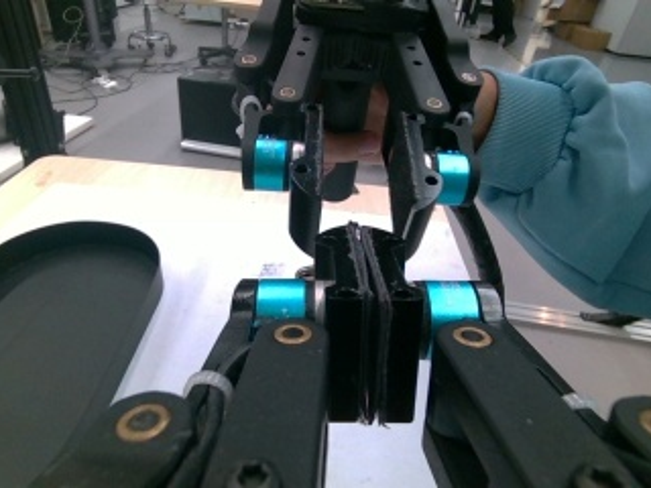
between the spot at pixel (346, 133) and the spot at pixel (454, 261) which is further from camera The spot at pixel (454, 261)
between the spot at pixel (35, 468) and the spot at pixel (444, 59) which is further from camera The spot at pixel (35, 468)
between the spot at pixel (615, 389) and the spot at pixel (503, 364) which is further from camera The spot at pixel (615, 389)
I'm checking: the spot at pixel (112, 151) further than 500 cm from the camera? (Y/N) N
Distance from the spot at pixel (346, 133) to the spot at pixel (615, 389)? 131.5 cm
